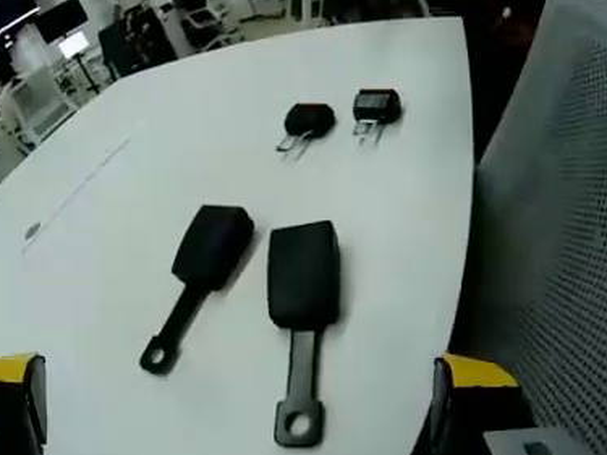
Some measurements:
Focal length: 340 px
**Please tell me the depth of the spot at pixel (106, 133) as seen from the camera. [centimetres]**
61.8

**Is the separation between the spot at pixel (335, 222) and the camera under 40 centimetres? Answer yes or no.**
Yes.

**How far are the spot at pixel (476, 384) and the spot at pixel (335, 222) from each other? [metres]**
0.215

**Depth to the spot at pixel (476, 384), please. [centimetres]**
8.6

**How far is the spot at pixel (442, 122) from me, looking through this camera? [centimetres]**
34.1

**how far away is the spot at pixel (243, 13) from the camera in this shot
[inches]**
133.3

